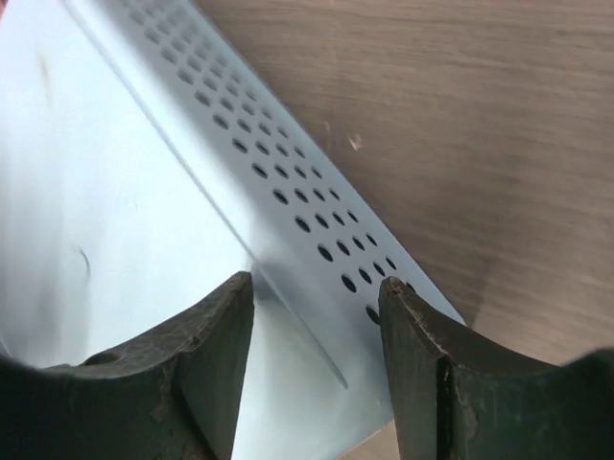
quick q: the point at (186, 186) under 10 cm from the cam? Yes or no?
no
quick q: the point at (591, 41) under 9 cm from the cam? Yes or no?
no
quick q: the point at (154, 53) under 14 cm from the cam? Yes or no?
no
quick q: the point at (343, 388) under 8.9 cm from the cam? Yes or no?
no
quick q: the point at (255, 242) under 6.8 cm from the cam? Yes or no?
no
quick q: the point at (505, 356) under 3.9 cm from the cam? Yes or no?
no
